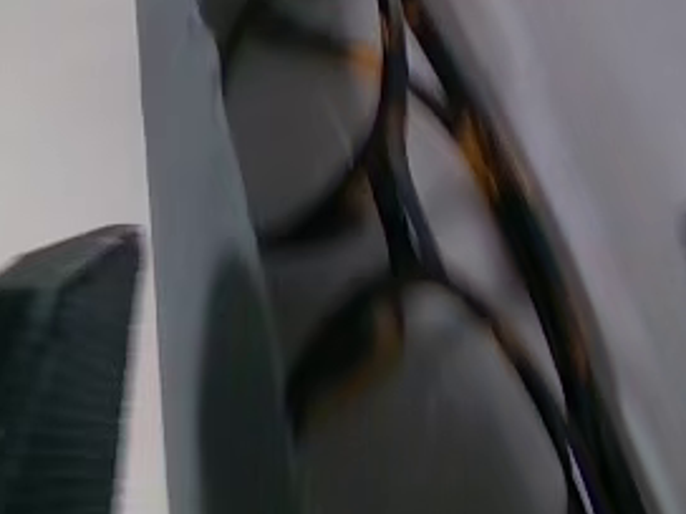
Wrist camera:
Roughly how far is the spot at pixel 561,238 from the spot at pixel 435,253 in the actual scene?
1.8 cm
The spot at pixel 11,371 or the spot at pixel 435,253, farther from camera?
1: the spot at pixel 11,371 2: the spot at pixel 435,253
2: the spot at pixel 435,253
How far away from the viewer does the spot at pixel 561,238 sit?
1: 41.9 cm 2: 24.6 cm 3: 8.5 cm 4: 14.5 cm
4: 14.5 cm
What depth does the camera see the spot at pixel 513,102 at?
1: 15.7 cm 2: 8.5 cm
1: 15.7 cm
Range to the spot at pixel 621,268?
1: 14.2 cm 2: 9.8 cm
1: 14.2 cm
